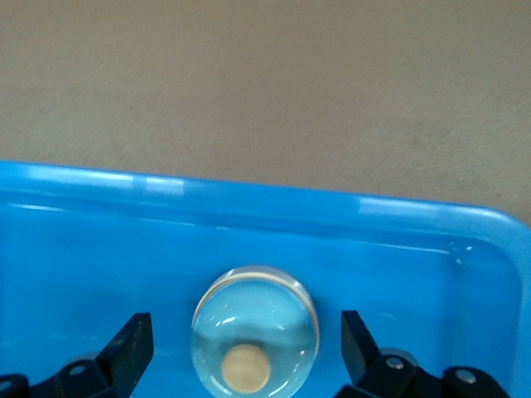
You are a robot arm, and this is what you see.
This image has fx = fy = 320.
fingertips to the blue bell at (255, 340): 2.9 cm
